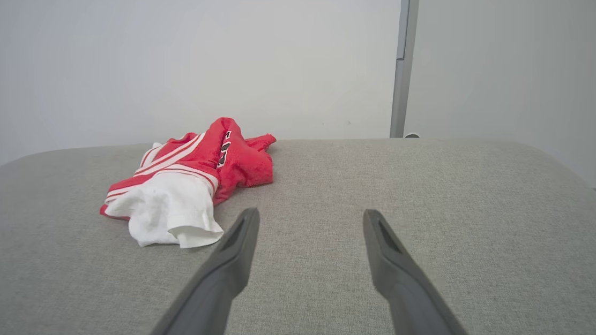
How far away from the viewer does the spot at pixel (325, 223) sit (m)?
around 0.269 m
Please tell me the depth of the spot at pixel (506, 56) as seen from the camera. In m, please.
around 0.572 m
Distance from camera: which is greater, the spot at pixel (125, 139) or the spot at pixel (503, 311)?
the spot at pixel (125, 139)
